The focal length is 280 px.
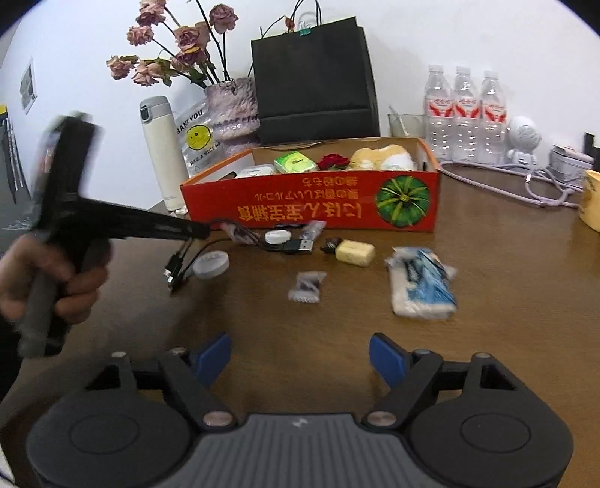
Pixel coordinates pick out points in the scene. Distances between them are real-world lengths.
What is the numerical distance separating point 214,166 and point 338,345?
1.183 ft

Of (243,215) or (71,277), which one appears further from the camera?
(243,215)

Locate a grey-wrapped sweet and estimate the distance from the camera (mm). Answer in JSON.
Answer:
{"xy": [306, 287], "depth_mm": 240}

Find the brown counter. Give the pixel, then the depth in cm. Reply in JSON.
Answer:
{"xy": [487, 262], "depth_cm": 22.6}

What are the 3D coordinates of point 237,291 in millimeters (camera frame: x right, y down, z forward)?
(-58, 20, 252)

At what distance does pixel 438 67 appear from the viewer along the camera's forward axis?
16.61 inches

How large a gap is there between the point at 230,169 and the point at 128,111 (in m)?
0.74

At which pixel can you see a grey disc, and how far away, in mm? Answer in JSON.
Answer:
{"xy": [211, 264], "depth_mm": 282}

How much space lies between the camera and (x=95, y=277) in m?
0.17

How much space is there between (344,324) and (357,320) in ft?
0.04

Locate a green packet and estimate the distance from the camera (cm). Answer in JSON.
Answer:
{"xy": [294, 161], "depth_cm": 45.1}

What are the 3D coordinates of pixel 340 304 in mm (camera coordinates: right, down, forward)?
(31, 27, 218)

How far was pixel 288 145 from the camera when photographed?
0.49m

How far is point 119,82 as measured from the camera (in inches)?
27.63

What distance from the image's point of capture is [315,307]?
0.22m

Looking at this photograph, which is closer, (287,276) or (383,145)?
(287,276)

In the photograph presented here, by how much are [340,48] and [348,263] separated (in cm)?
45.2

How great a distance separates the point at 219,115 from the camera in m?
0.56

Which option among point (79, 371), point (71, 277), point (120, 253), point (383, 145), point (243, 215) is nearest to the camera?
point (71, 277)

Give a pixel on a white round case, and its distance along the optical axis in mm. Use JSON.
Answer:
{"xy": [278, 236], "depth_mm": 302}

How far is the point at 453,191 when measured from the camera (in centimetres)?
38.2

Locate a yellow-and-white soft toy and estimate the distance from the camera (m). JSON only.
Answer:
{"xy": [382, 158], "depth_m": 0.404}

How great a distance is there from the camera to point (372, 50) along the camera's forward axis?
46.9 centimetres
